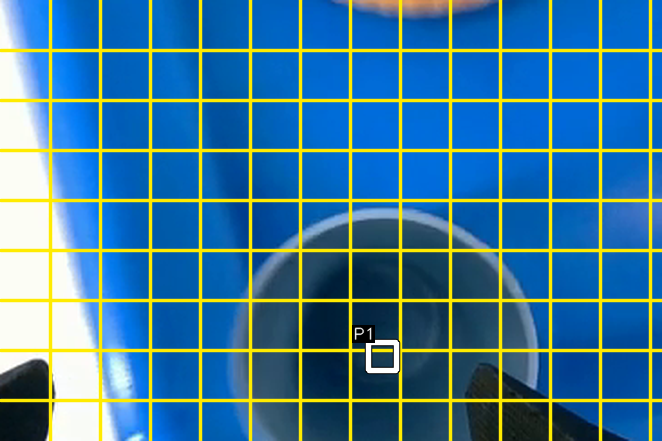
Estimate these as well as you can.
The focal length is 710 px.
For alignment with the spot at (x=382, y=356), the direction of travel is right.
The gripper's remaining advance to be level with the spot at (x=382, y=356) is 121mm.
